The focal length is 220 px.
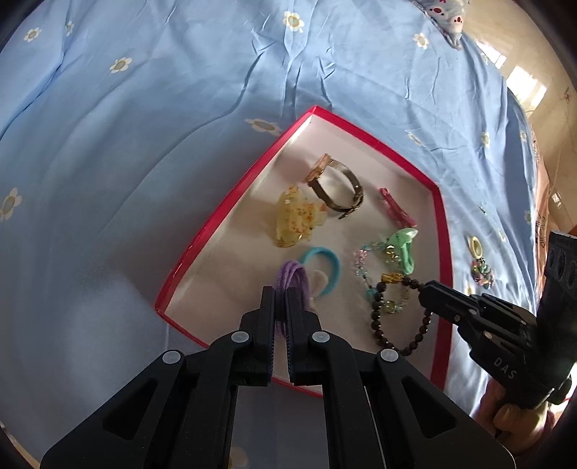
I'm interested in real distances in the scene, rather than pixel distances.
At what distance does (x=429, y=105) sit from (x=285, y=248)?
50.7 cm

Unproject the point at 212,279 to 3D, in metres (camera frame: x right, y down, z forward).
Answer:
(-0.042, 0.027, 0.135)

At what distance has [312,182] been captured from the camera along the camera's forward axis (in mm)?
190

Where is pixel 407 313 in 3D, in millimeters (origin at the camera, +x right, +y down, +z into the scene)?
(113, 66, 163)

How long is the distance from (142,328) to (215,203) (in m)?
0.098

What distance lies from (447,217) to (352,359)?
31.0 centimetres

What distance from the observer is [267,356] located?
71 mm

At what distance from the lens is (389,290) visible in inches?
6.67

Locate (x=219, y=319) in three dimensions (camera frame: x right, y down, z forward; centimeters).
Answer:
(-3.6, 4.9, 12.4)

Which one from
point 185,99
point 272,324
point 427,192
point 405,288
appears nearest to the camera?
point 272,324

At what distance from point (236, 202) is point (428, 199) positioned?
0.881 feet

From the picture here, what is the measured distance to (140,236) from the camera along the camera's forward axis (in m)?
0.123

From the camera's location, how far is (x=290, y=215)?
0.491 ft

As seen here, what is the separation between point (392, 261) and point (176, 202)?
7.38 inches

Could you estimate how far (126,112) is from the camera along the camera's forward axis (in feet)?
0.651

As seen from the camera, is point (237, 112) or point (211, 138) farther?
point (237, 112)

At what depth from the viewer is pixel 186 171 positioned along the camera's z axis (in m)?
0.158

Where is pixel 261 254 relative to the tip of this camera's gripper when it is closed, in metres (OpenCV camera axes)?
(-0.011, -0.023, 0.024)

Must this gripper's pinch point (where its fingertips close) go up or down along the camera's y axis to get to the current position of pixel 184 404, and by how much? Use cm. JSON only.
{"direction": "down", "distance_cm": 2.1}

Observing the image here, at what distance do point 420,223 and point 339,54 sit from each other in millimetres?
353

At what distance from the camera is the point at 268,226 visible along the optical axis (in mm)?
167

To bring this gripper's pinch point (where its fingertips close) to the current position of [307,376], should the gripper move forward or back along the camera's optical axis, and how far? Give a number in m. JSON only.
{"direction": "back", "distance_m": 0.066}

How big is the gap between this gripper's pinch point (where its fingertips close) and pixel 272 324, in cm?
4.4

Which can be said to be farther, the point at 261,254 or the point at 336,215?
the point at 336,215

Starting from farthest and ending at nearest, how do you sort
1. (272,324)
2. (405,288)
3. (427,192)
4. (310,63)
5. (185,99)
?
(310,63), (427,192), (185,99), (405,288), (272,324)

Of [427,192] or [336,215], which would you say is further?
[427,192]

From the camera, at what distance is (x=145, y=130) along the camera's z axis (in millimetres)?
192
